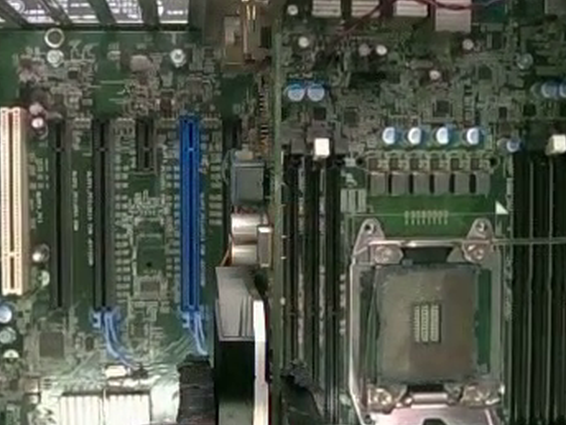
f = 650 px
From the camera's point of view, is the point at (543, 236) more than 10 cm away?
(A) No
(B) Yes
(B)

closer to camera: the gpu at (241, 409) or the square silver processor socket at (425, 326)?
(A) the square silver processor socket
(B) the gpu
(B)

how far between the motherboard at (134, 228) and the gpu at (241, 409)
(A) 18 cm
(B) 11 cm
(A)

